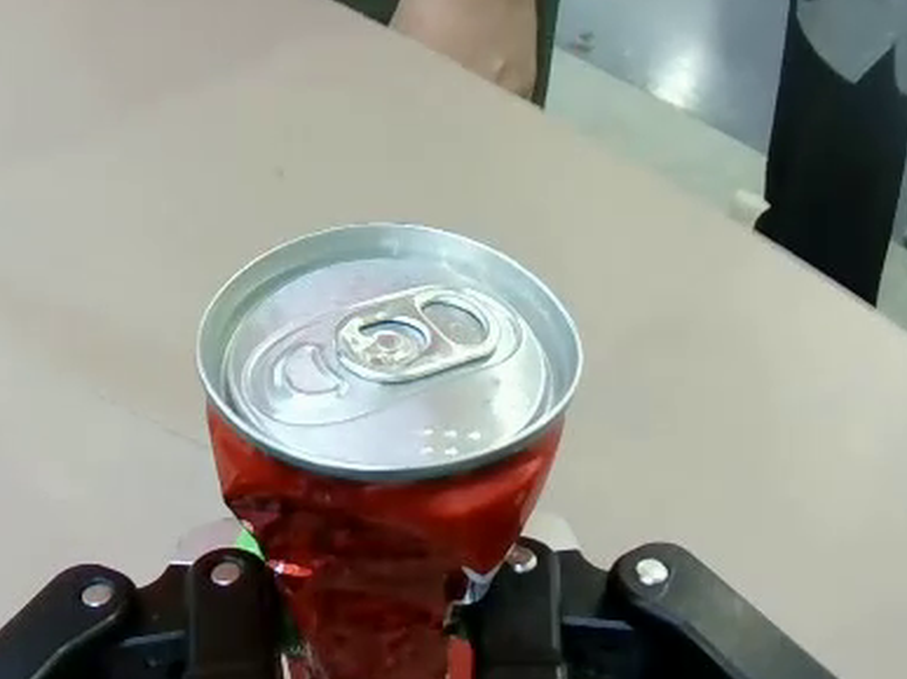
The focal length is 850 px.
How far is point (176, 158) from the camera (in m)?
0.335
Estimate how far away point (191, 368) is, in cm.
27.1
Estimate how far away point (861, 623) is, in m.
0.193
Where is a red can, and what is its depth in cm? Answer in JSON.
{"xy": [387, 366], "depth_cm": 10.9}
